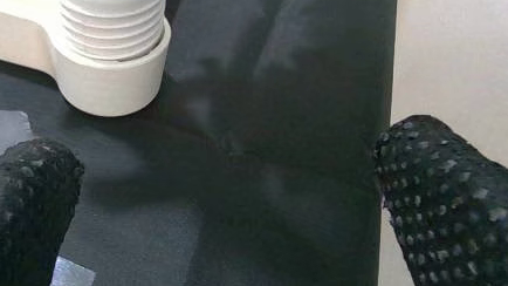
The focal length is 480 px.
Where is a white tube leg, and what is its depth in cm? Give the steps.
Pixel: (110, 38)
Endpoints: (60, 4), (164, 5)
Size in the image = √((164 − 60)² + (5 − 4)²) = 104 px
Actual size ≈ 4.6 cm
Distance = focal length × actual size ÷ size in the image = 480 × 4.6 ÷ 104 = 21.2 cm
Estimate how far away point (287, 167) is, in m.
0.23
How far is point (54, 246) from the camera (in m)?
0.09
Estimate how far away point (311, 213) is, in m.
0.21
